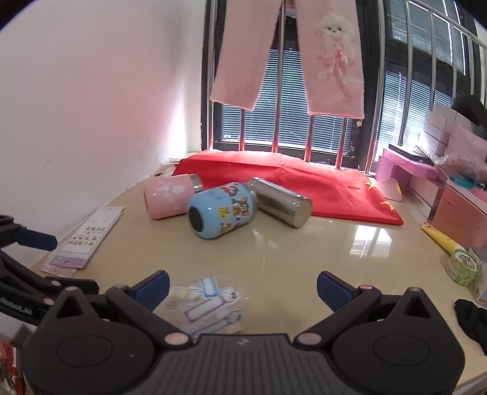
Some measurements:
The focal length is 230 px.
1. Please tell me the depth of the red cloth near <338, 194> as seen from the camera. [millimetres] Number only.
590
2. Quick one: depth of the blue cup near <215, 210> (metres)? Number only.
0.361
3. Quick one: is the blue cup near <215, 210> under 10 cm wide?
Yep.
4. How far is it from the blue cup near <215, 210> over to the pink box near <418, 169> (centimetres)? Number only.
63.6
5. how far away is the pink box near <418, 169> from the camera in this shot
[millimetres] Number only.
543
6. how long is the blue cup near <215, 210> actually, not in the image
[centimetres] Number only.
12.7
